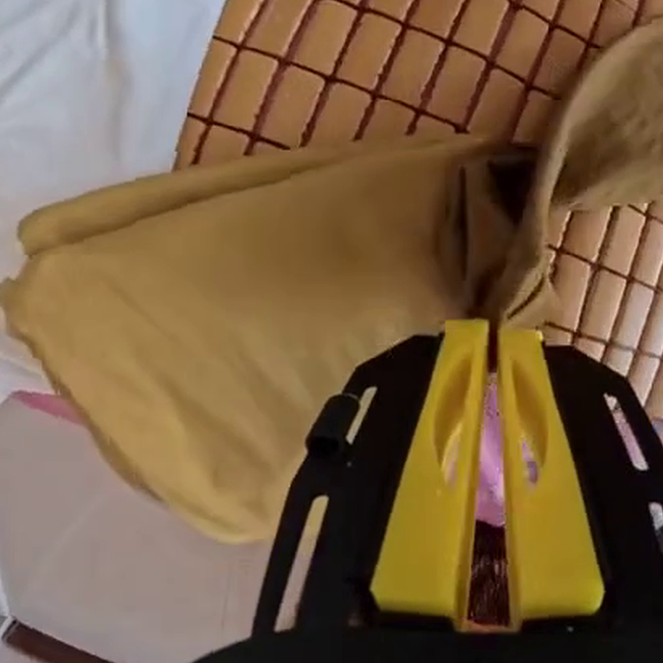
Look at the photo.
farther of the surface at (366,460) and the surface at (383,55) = surface at (383,55)
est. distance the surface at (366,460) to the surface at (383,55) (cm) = 18
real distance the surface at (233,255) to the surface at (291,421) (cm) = 7
